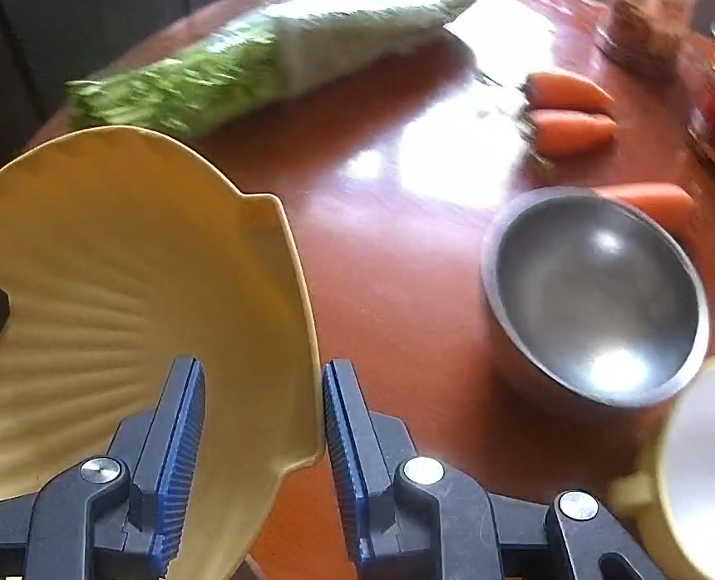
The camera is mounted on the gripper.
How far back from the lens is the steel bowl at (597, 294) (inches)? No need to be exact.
roughly 10 inches
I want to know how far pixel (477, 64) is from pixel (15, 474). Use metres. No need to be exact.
roughly 0.46 metres
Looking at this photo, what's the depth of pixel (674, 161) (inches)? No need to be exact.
roughly 14 inches
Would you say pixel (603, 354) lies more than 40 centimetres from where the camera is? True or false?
false
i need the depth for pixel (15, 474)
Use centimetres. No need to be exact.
roughly 12 centimetres
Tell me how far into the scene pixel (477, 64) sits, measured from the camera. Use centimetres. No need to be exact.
roughly 44 centimetres
